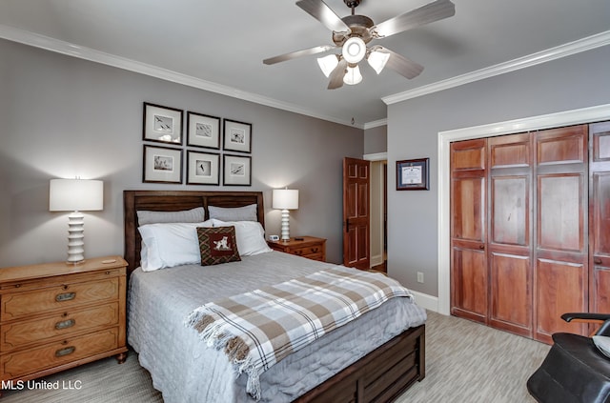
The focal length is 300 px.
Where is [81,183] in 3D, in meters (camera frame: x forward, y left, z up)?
(2.42, 1.83, 0.15)

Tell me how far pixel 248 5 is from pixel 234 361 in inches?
87.1

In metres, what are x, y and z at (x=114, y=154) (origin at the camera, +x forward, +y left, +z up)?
(2.90, 1.87, 0.46)

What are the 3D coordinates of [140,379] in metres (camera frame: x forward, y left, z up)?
(2.23, 1.24, -1.35)

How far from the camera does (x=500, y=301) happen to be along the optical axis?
10.1 feet

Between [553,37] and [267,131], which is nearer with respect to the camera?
[553,37]

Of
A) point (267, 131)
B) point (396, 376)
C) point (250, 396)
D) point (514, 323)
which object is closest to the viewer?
point (250, 396)

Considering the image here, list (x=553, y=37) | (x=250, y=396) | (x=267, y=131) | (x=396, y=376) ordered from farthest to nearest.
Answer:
(x=267, y=131) → (x=553, y=37) → (x=396, y=376) → (x=250, y=396)

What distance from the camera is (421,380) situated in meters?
2.23

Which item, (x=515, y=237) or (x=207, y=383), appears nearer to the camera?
(x=207, y=383)

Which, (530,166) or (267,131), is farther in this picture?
(267,131)

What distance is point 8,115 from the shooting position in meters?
2.41

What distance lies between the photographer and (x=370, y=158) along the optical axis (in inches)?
213

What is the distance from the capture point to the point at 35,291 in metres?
2.11

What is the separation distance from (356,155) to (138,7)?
392 cm

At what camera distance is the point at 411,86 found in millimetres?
3543

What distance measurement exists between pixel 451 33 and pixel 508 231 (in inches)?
78.3

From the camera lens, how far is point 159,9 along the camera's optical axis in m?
2.11

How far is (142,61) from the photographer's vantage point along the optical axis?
2939 millimetres

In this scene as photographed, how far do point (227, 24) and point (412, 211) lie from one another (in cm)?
289

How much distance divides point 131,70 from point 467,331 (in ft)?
14.2

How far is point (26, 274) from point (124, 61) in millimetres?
2058

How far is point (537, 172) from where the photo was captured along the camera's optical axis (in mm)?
2832
